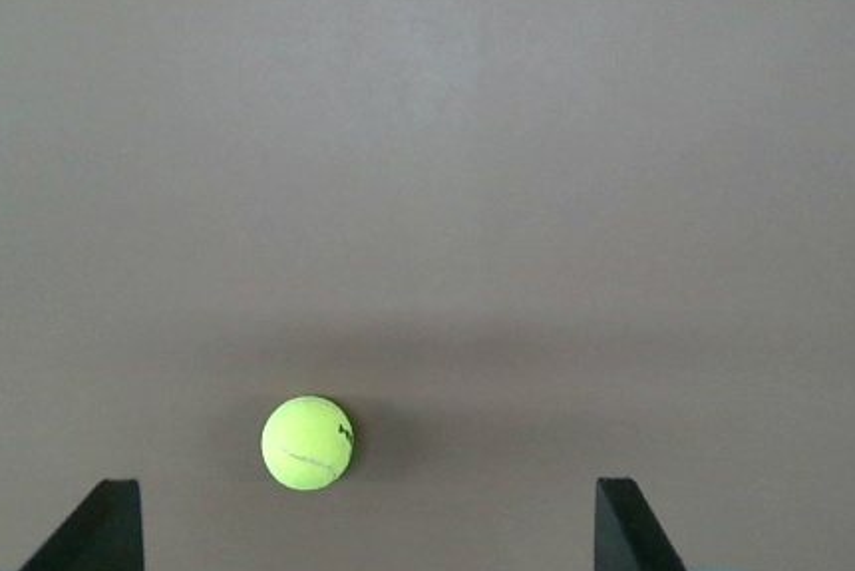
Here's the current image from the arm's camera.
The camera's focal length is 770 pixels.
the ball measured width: 0.063 metres.
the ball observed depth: 0.526 metres.
